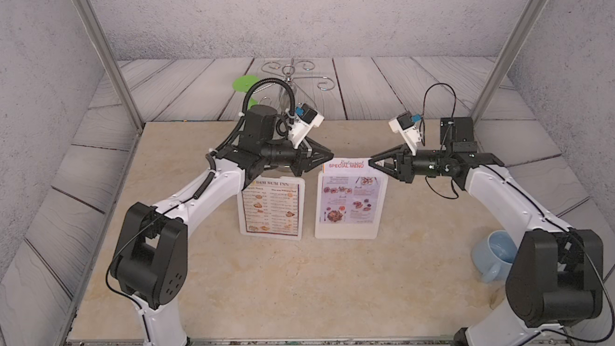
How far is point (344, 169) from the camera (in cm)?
83.0
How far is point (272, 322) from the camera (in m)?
0.822
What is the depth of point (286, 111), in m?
0.737
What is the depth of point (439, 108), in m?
1.243
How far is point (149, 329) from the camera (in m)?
0.569
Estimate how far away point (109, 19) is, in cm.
97.6
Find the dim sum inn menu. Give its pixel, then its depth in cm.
(272, 206), 88.3 cm
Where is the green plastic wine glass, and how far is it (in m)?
(242, 85), 0.940 m
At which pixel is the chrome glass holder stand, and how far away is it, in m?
(289, 72), 0.910 m
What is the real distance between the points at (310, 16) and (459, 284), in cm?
80.3
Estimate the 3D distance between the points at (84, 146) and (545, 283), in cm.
102.8
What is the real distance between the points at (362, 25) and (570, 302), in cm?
79.0
